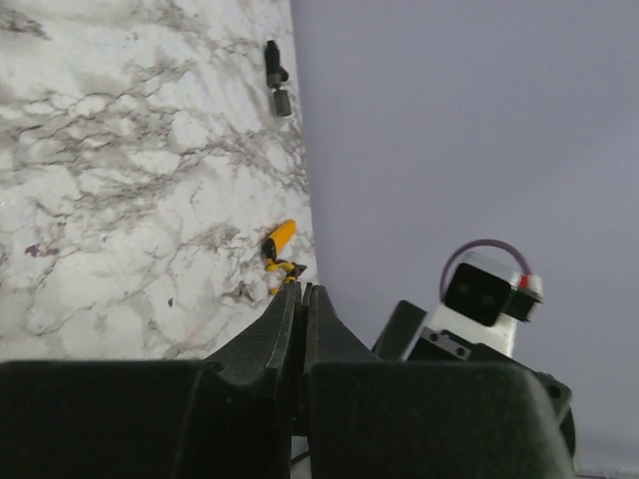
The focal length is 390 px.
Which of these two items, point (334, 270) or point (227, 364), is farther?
point (334, 270)

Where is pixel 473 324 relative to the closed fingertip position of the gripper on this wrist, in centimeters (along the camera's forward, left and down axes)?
(13.2, -11.6, 3.9)

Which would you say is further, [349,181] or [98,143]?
[349,181]

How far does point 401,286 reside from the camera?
0.819m

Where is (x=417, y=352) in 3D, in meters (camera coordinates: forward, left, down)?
(0.278, -0.068, 0.077)

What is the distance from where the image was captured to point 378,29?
2.578 feet

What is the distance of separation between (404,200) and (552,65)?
1.150ft

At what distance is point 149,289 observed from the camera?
1.276 feet

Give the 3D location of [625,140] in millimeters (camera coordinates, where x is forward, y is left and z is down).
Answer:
(665, -520, -179)

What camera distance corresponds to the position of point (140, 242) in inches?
15.05

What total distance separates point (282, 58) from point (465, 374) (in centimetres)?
81.3

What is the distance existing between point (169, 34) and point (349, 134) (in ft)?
1.461

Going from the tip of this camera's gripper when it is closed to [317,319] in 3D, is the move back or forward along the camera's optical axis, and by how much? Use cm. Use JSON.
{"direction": "back", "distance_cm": 4.4}

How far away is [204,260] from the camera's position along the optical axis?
47.7 centimetres

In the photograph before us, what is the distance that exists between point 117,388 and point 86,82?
0.391 m

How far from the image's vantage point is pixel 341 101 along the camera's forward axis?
2.702 ft

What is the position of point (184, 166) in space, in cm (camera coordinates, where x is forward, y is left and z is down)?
(45.4, 16.1, -9.1)

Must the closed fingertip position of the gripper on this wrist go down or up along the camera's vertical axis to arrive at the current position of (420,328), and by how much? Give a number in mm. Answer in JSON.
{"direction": "down", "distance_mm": 40}

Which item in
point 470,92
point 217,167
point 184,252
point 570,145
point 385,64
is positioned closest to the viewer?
point 184,252

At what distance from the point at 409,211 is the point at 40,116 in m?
0.639

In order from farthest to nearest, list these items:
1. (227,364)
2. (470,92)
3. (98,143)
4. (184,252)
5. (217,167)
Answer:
(470,92) → (217,167) → (184,252) → (98,143) → (227,364)

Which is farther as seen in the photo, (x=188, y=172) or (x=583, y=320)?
(x=583, y=320)

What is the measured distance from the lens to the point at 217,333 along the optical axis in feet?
1.610

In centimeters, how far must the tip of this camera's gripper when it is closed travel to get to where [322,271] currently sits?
72.3

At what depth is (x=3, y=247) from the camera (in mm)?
266

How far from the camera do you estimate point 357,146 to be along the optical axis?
2.692 feet

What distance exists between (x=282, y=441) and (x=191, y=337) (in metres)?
0.392
